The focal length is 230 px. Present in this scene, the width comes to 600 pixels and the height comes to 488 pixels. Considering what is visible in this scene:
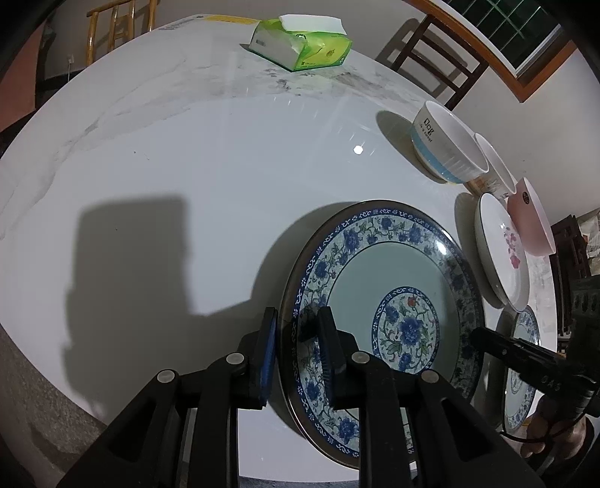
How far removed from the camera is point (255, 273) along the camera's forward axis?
0.139m

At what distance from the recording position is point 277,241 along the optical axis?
0.150 meters

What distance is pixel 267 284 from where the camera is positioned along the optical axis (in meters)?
0.139

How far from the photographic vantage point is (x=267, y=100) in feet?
0.661

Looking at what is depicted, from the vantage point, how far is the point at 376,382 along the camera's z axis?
6.6 centimetres

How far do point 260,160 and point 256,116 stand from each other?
60mm

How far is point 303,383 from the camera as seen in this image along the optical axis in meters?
0.108

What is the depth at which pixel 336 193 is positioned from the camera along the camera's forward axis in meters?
0.180

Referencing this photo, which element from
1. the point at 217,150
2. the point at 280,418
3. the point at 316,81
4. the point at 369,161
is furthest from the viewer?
the point at 316,81

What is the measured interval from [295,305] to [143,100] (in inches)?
9.84

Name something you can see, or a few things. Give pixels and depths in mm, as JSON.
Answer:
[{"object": "white table", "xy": [187, 169], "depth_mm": 149}, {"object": "blue floral plate", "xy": [390, 311], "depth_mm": 153}]

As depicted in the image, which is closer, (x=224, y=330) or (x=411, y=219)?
(x=224, y=330)

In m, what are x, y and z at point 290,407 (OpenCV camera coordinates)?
(-0.004, 0.076, 0.097)

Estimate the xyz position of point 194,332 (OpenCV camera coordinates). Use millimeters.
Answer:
(-59, 43, 117)

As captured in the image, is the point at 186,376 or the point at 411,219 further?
the point at 411,219

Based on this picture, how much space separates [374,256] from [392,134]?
0.190m

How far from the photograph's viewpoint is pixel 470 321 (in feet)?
0.543

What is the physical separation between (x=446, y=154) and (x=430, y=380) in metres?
0.230
